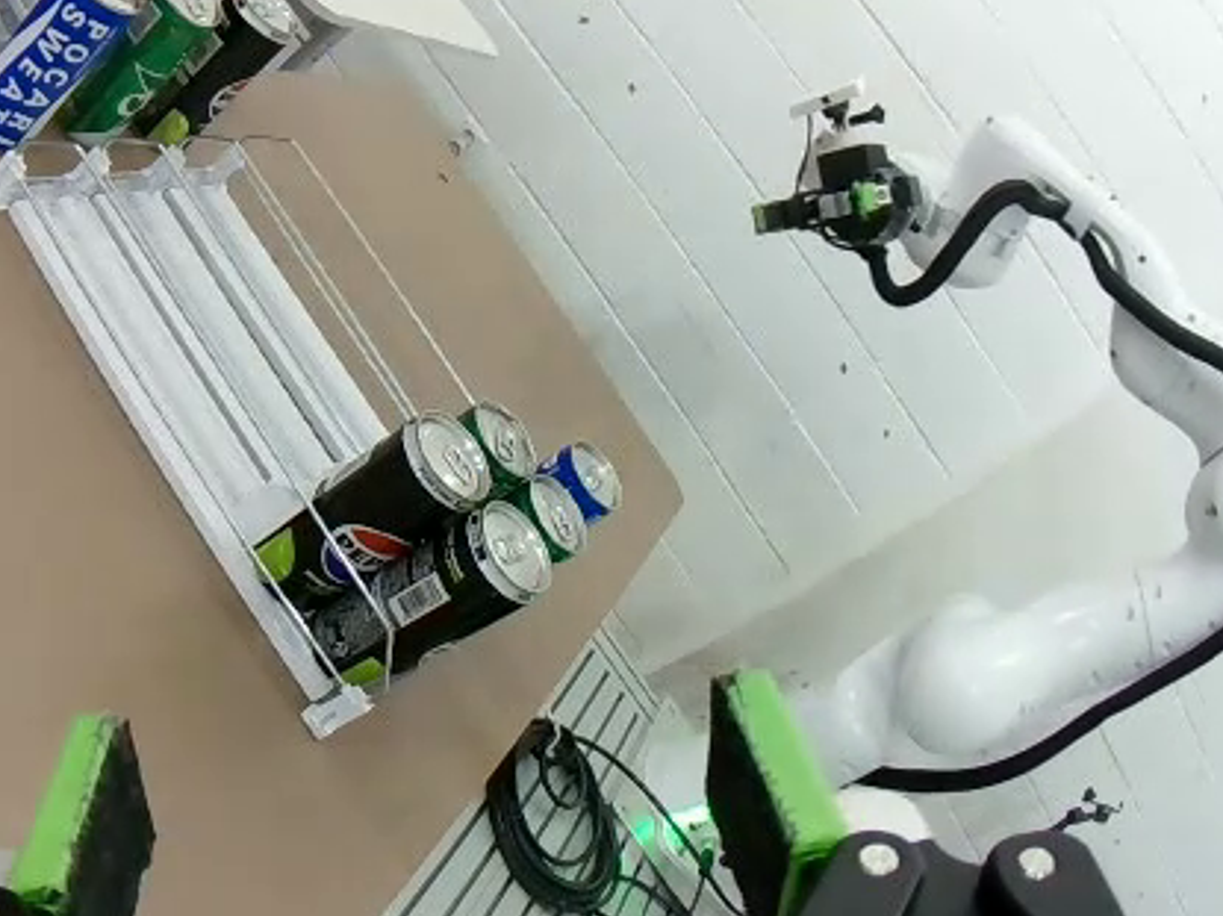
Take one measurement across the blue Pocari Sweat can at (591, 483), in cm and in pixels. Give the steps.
Physical span ≈ 4.9 cm
Endpoints: (560, 451), (613, 507)
Apparent span = sqrt((613 - 560)^2 + (507 - 451)^2) = 77 px
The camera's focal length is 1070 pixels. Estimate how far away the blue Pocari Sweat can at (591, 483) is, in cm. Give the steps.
Distance from the camera = focal length * physical span / apparent span = 1070 * 4.9 / 77 = 68.1 cm
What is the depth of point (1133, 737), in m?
1.84
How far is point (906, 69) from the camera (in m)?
1.86
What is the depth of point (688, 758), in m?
1.04
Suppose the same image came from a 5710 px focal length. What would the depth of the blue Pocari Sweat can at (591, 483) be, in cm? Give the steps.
Distance from the camera = focal length * physical span / apparent span = 5710 * 4.9 / 77 = 363.4 cm
